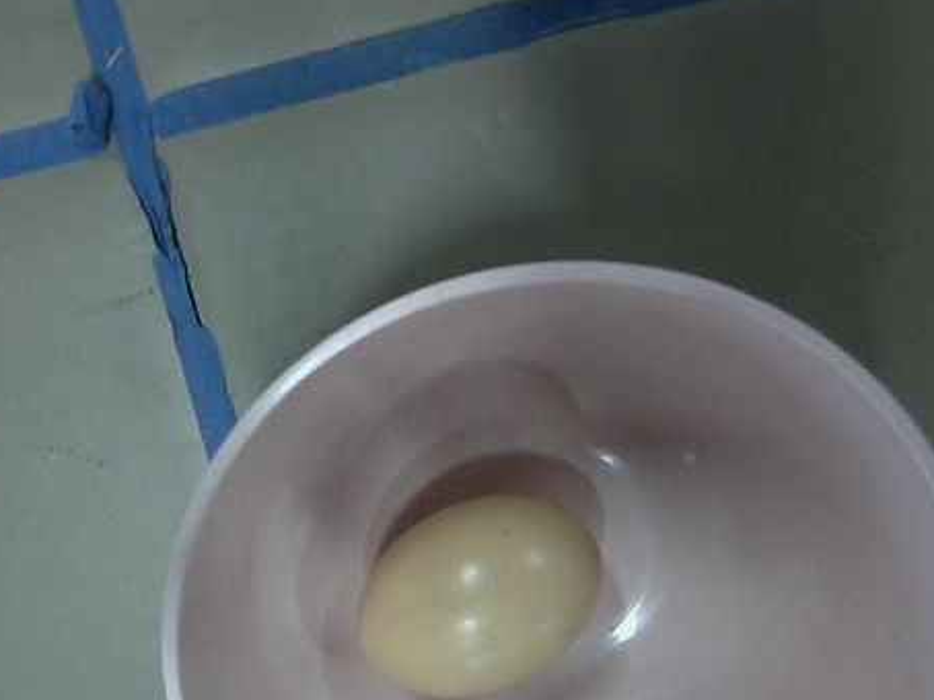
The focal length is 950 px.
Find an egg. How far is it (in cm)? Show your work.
Position in the image: (484, 591)
Edges: (364, 654), (592, 539)
Apparent size = sqrt((592 - 364)^2 + (654 - 539)^2) = 255 px
True size: about 5.8 cm
Depth = focal length * true size / apparent size = 950 * 5.8 / 255 = 21.6 cm
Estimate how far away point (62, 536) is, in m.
0.248
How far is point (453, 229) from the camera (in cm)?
22.6
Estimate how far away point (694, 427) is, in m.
0.217
